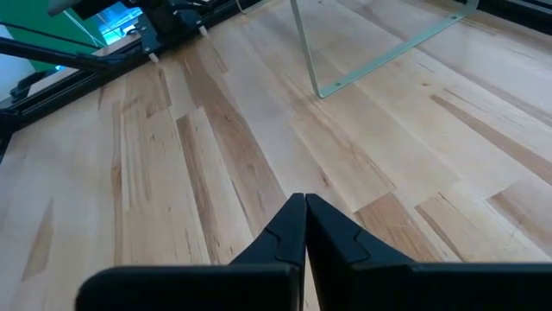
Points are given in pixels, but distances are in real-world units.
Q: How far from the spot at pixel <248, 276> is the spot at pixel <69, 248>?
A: around 37.2 cm
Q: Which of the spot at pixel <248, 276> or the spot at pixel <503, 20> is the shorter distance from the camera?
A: the spot at pixel <248, 276>
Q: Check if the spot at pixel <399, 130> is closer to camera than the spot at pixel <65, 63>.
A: yes
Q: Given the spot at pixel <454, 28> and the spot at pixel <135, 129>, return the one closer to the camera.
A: the spot at pixel <454, 28>
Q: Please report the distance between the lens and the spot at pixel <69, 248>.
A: around 31.0 cm
